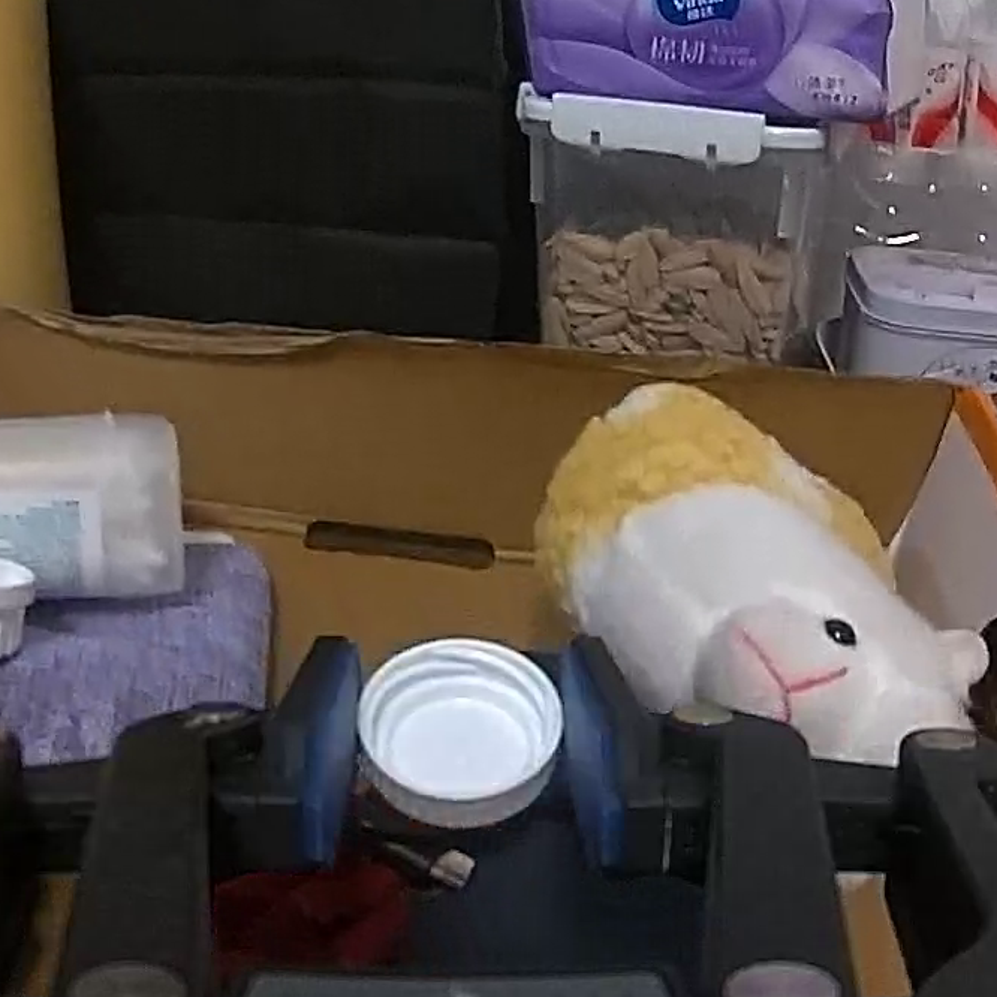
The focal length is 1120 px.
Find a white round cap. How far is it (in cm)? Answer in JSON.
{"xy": [458, 723], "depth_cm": 12.4}
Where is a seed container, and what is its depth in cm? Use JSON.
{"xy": [668, 222], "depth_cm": 40.3}
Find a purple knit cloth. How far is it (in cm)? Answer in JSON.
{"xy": [144, 641], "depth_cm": 24.6}
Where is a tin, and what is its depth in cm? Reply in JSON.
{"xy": [982, 342], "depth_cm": 38.8}
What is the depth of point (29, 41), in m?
0.38
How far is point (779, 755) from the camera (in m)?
0.09
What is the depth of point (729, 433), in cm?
22.8
